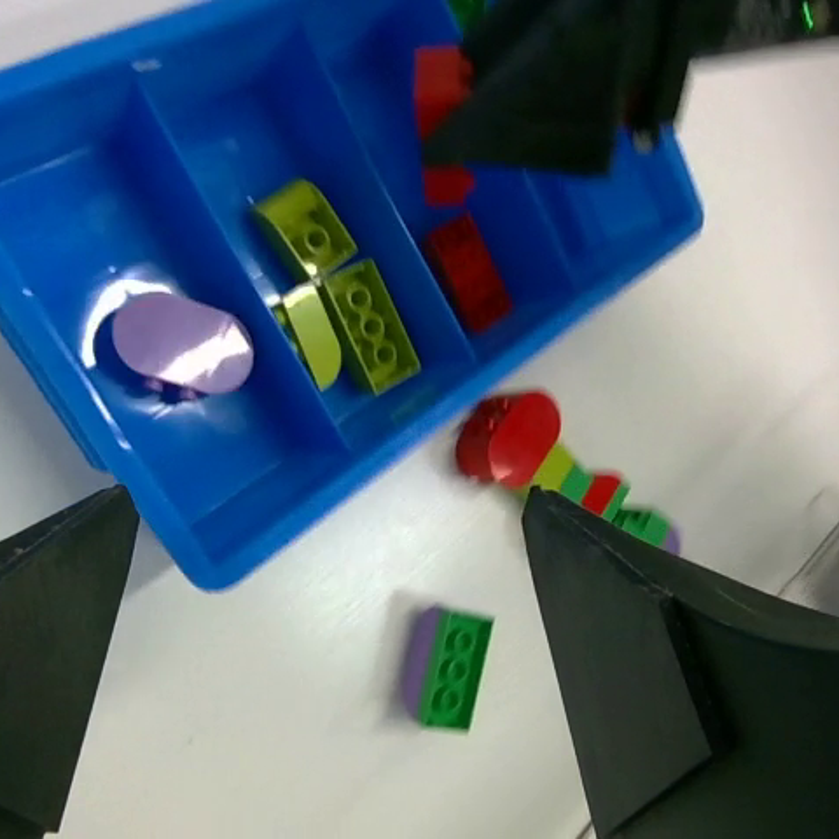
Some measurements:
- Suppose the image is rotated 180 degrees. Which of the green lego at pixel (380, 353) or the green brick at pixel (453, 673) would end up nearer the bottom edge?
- The green lego
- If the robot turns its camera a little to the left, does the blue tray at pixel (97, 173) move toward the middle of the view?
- Yes
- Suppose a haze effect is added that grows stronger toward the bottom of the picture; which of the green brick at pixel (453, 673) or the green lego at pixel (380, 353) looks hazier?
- The green brick
